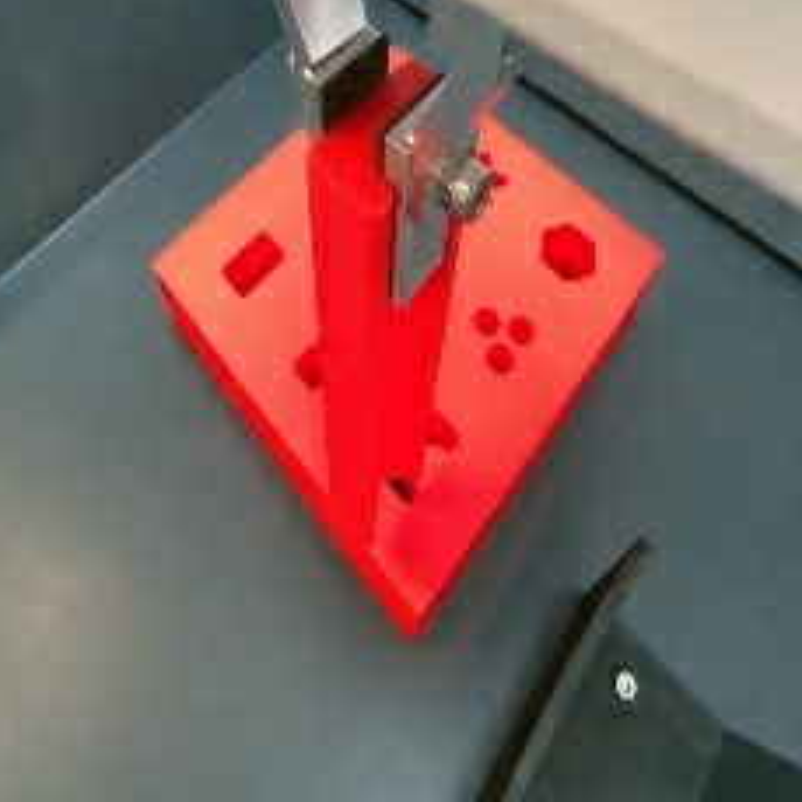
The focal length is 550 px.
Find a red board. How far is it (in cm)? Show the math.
Location: (548, 278)
Opposite edges: (224, 197), (542, 449)
Size in the image = √((542 − 224)² + (449 − 197)²) = 406 px
Physical size ≈ 23.0 cm
Distance from the camera = focal length × physical size ÷ size in the image = 550 × 23.0 ÷ 406 = 31.2 cm
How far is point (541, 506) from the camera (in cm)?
32.3
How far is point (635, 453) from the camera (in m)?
0.33
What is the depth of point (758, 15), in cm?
5.9
